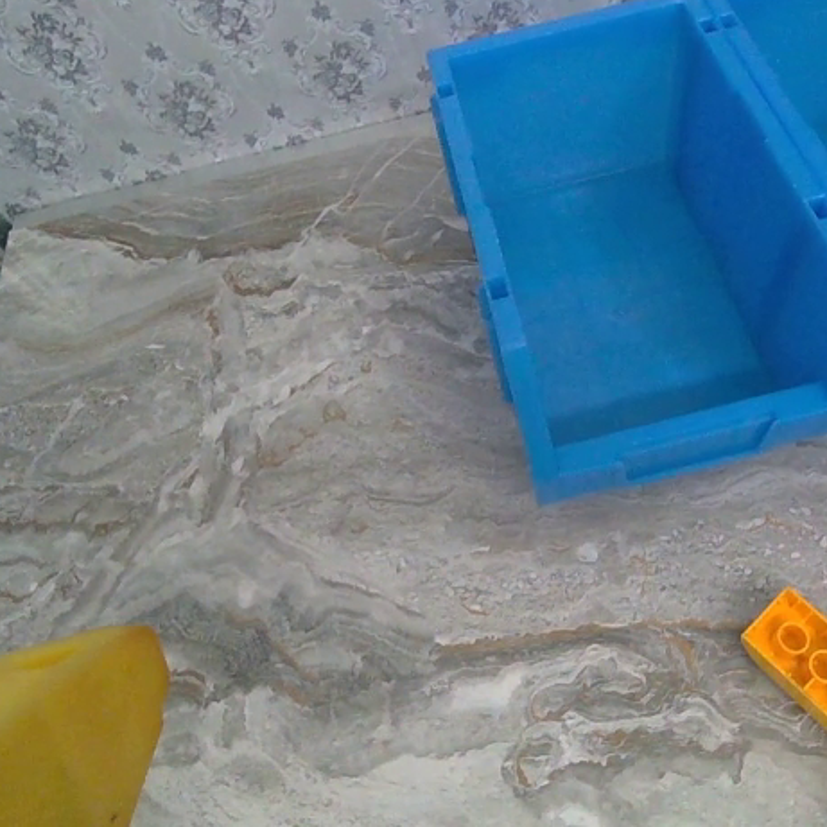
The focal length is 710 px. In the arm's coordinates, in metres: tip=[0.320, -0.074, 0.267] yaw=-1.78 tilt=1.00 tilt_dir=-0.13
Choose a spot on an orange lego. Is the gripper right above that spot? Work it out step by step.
Orange lego: pixel (795, 643)
Spot straight below the gripper: (576, 778)
Offset right in the picture ≈ 0.098 m
Offset up in the picture ≈ 0.052 m
Picture right, in the arm's axes = (cos(yaw), sin(yaw)) = (cos(-1.78), sin(-1.78)) = (-0.208, -0.978)
Picture up, in the arm's axes = (-sin(yaw), cos(yaw)) = (0.978, -0.208)
Move = offset right · picture right + offset up · picture up = 0.098 · (-0.208, -0.978) + 0.052 · (0.978, -0.208) = (0.030, -0.107) m
Target = tip + move = (0.320, -0.074) + (0.030, -0.107) = (0.350, -0.181) m
Distance to move = √(0.030² + (-0.107)²) = 0.111 m
Lined up (within 0.02 m)? 0.111 ≥ 0.02, so no
